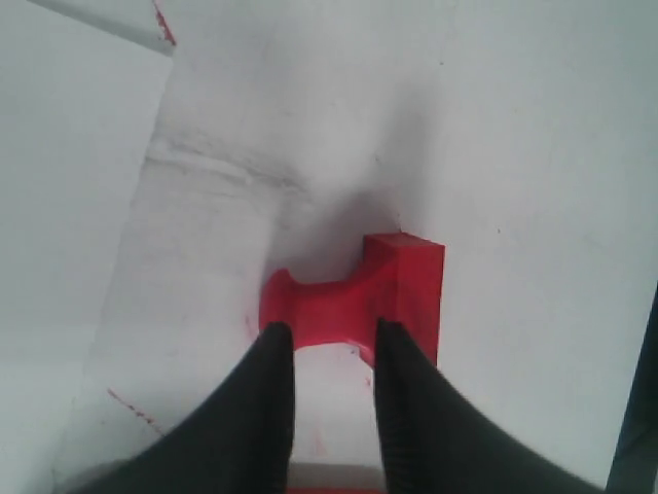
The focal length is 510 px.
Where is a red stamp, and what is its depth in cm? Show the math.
Position in the image: (360, 295)
Opposite edges: (262, 290), (440, 303)
Span in pixels = √((440 - 262)² + (303 - 290)²) = 178 px
Physical span ≈ 5.1 cm
Distance from the camera = focal length · physical span / span in pixels = 510 · 5.1 / 178 = 14.6 cm
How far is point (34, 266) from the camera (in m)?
0.115
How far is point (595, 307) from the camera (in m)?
0.233
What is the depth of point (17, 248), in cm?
11.3
